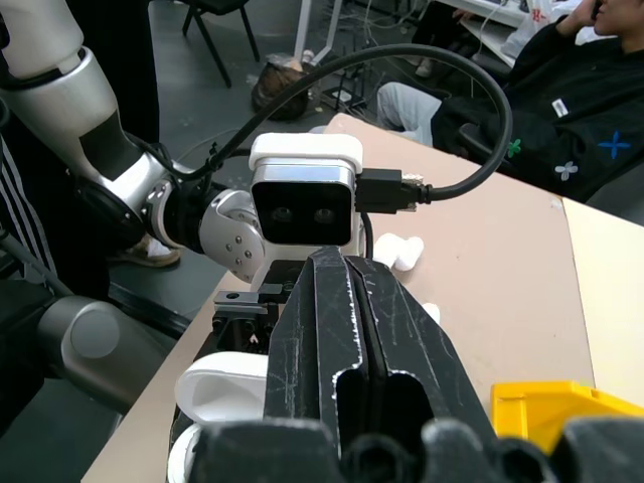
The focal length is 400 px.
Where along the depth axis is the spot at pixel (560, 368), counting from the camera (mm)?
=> Roughly 394 mm.
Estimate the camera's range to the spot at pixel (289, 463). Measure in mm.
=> Roughly 42 mm.
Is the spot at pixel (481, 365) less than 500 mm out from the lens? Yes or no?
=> Yes.
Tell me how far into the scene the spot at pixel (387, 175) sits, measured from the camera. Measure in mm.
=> Roughly 169 mm.
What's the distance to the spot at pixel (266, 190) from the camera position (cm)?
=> Roughly 16.0 cm.
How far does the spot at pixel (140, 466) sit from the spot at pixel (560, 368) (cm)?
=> Roughly 38.7 cm.
